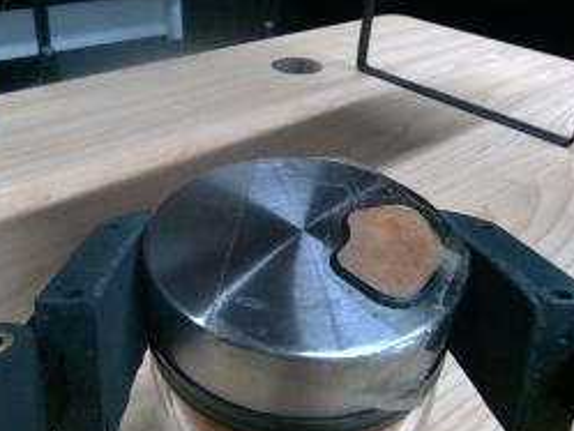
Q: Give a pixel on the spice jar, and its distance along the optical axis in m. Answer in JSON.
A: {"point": [273, 277], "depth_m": 0.077}
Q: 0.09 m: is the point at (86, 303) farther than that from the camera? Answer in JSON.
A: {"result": false}
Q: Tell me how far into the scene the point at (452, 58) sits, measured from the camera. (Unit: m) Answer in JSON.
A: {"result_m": 0.473}
